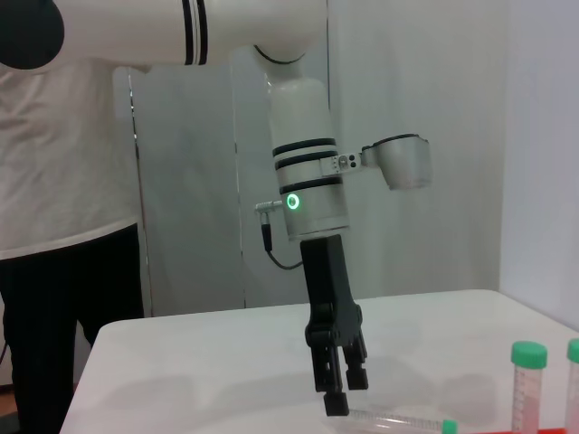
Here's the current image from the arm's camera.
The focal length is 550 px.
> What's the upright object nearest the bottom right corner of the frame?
Clear tube with green cap
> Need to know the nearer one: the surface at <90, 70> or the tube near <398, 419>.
The tube near <398, 419>.
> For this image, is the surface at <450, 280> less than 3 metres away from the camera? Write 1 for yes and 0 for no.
1
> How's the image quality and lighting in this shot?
Evenly lit, but a bit soft and low-res.
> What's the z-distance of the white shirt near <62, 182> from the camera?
1.104 metres.
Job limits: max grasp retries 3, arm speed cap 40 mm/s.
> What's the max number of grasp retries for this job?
3 retries
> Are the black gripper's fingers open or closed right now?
Slightly open
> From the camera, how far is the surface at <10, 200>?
1.070 metres.
